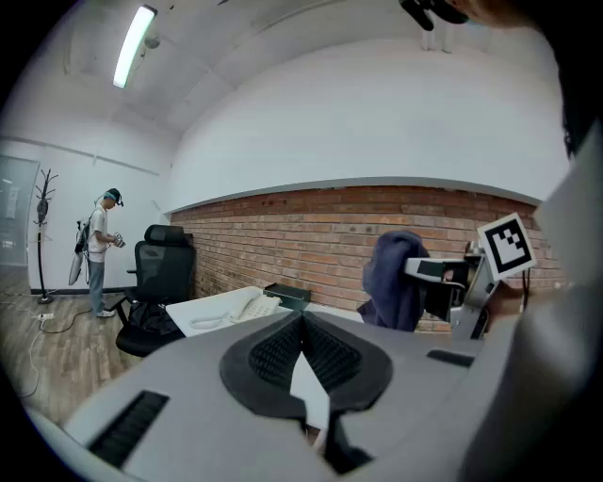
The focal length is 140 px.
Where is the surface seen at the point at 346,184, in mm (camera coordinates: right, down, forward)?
(240, -301, 717)

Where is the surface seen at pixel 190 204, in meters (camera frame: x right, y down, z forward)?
(-1.271, -0.416, 1.369)

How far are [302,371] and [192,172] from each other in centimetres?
216.2

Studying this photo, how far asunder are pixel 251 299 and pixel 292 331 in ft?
1.959

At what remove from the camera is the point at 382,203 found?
2.246 feet

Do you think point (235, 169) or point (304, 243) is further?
point (235, 169)

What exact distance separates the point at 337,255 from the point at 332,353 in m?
0.728

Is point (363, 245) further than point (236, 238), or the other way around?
point (236, 238)

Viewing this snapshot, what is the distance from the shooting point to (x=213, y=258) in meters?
1.291

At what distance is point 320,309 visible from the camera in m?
0.745

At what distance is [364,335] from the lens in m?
0.068

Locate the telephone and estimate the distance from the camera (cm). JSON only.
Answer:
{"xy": [247, 307], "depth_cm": 56.9}

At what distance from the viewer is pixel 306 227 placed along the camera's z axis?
2.852 feet

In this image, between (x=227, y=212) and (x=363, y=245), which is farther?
(x=227, y=212)

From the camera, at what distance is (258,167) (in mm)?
894

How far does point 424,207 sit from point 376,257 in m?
0.663

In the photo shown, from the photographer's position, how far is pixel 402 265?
0.187 m

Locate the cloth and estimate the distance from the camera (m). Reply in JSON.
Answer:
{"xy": [393, 279], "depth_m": 0.186}

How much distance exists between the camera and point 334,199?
0.801m
